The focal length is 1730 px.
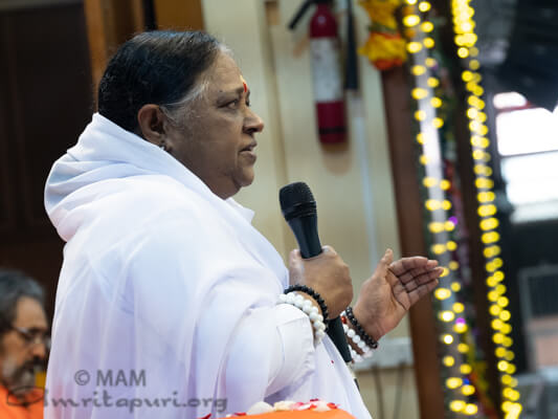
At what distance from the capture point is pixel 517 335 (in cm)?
1360

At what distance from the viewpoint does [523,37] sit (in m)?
7.58

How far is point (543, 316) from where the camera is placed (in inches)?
772

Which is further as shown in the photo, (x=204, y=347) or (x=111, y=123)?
(x=111, y=123)

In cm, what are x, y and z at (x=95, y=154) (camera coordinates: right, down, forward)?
(-28, -8, 263)

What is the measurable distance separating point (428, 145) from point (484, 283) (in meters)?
3.10

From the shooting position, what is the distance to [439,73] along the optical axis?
706 centimetres

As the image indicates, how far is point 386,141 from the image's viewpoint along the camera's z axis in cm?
728

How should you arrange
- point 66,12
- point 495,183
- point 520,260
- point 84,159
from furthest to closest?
1. point 520,260
2. point 495,183
3. point 66,12
4. point 84,159

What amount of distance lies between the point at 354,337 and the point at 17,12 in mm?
7291

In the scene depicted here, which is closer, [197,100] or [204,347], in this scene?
[204,347]

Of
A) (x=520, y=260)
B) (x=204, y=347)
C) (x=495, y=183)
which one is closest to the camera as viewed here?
(x=204, y=347)

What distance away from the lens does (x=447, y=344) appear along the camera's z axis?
6383mm

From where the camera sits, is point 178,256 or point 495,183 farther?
point 495,183

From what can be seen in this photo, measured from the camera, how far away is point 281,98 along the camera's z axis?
7399 millimetres

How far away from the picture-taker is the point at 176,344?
2214 millimetres

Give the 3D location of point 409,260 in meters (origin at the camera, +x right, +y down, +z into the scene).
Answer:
(0.22, 0.09, 2.98)

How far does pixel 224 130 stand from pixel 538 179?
1621cm

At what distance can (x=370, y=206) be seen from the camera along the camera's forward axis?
7.29 meters

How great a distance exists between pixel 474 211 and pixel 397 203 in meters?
2.98

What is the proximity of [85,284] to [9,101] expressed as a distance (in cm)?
775

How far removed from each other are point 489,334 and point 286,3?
303cm

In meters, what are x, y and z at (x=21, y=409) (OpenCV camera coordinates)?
(-0.67, 0.52, 4.52)
